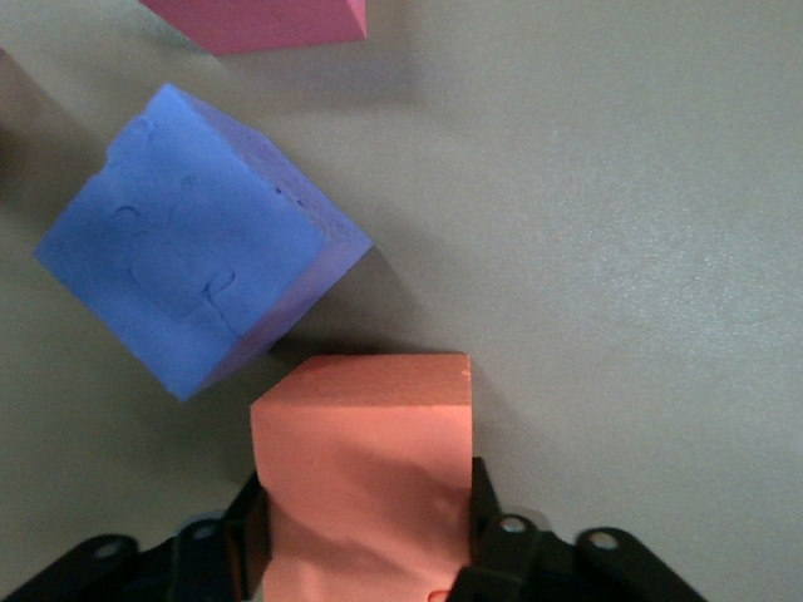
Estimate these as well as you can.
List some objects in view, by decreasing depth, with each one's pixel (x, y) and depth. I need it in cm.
pink foam block: [364, 463], 12.5 cm
blue foam block: [196, 240], 12.4 cm

